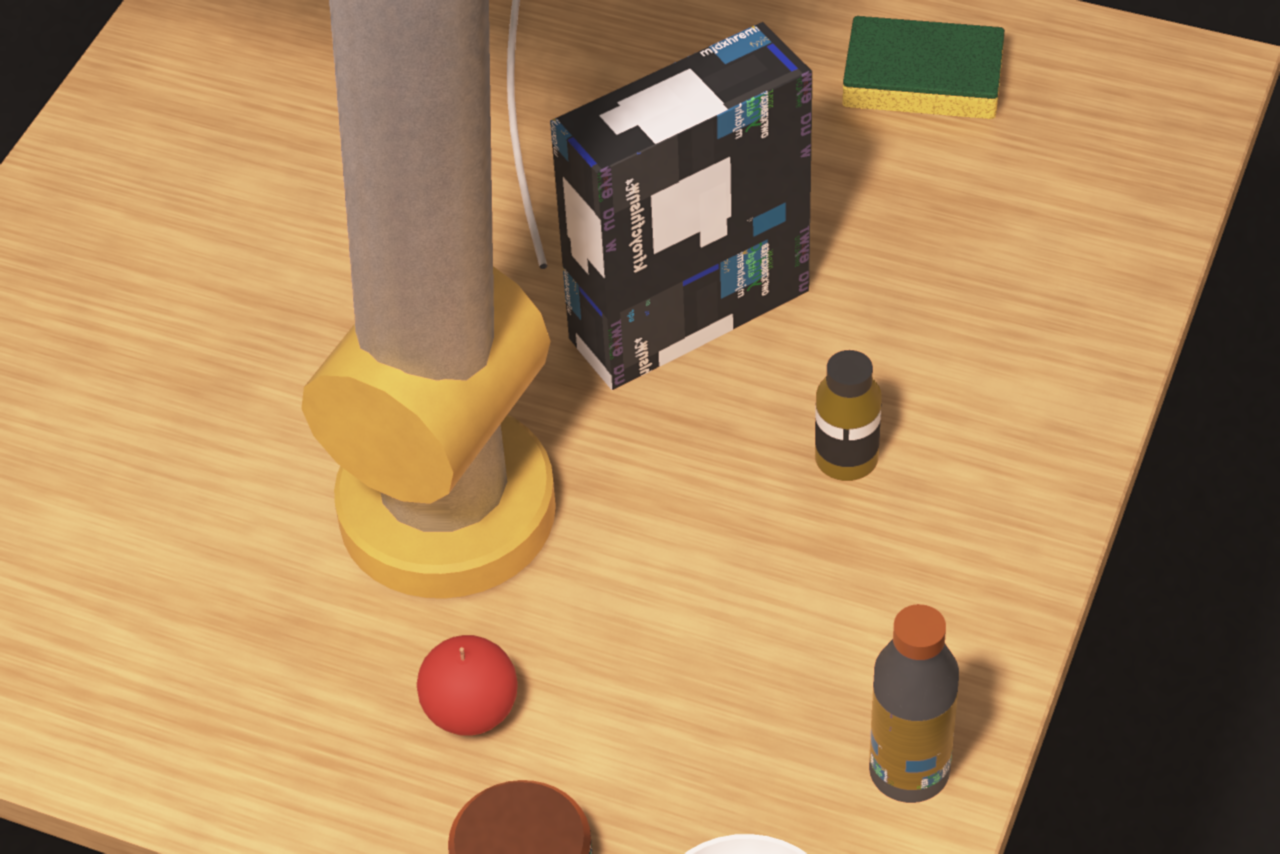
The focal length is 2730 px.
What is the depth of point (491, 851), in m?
1.608
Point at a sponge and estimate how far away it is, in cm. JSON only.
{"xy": [923, 67], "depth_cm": 203.0}
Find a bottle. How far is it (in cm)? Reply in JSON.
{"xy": [848, 417], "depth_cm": 176.9}
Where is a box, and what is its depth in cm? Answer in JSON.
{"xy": [685, 203], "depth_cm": 178.3}
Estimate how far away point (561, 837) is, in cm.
161.2
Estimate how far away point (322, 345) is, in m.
1.913
